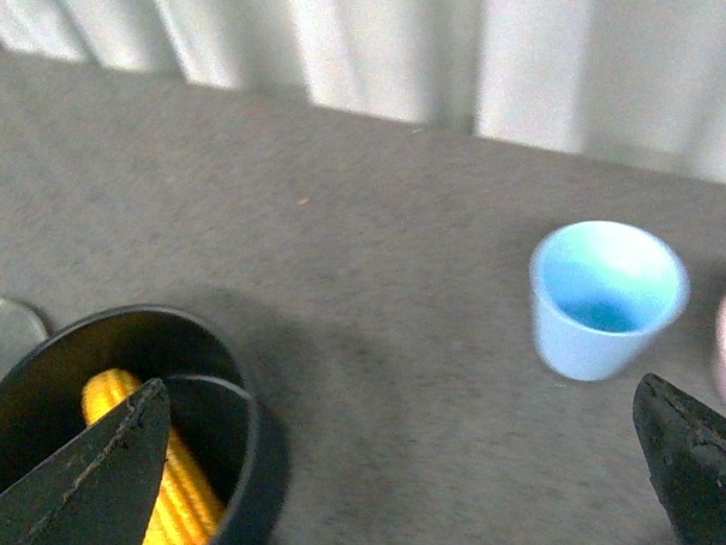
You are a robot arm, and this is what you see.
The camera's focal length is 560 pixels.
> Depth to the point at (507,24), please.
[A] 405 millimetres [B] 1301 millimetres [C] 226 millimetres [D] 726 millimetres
A
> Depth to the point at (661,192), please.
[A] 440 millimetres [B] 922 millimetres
A
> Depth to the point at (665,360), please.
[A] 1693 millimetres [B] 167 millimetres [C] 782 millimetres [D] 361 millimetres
D
